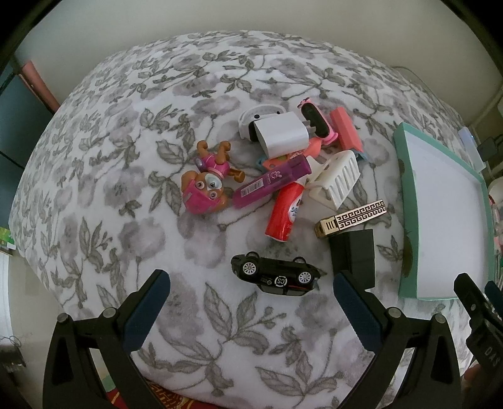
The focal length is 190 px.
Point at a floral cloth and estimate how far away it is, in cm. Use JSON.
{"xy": [98, 216], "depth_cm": 19.6}
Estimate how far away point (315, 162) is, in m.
0.180
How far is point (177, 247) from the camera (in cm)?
18.2
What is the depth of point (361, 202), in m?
0.188
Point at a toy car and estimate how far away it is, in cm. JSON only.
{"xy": [295, 277], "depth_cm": 14.1}
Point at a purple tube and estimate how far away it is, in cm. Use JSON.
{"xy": [295, 168], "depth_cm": 14.8}
